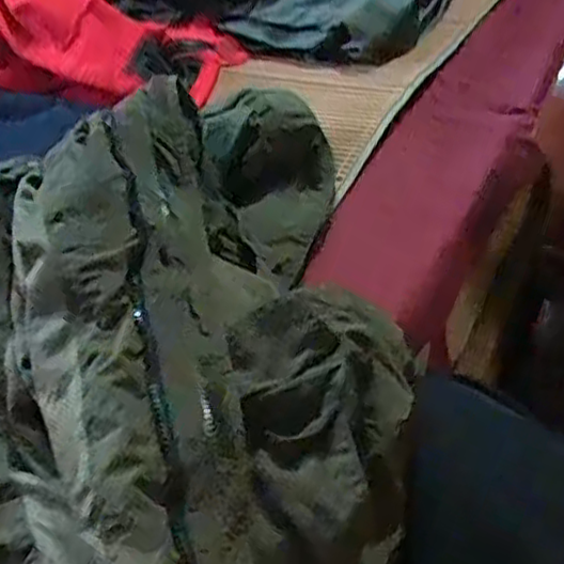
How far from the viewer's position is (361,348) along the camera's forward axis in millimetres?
432

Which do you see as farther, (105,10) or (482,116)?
(105,10)

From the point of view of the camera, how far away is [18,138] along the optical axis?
2.337 feet

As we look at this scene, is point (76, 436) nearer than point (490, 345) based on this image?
Yes

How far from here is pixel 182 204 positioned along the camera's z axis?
494 millimetres

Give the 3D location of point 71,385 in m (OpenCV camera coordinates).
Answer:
(-0.110, 0.053, 0.396)

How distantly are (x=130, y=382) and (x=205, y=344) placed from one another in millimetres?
51

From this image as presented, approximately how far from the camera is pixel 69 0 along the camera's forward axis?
76.1cm

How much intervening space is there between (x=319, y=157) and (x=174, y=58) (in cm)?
26.1

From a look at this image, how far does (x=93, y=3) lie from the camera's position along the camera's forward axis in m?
0.760

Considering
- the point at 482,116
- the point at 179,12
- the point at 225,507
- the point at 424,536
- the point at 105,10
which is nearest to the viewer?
the point at 225,507

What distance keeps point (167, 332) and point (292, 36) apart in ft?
1.540

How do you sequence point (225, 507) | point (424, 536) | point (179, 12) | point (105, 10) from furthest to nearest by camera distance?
point (179, 12)
point (105, 10)
point (424, 536)
point (225, 507)

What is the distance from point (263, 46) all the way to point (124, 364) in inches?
19.99

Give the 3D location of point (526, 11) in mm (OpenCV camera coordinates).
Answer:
(346, -384, 1017)

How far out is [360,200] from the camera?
69.7 centimetres

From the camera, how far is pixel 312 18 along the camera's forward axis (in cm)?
77.1

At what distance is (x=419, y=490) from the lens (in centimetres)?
43.0

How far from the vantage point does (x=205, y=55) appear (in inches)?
31.81

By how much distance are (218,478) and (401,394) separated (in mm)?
132

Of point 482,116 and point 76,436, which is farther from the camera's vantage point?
point 482,116

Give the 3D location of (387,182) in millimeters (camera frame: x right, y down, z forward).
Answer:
(100, -95, 698)

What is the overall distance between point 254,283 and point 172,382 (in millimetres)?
93
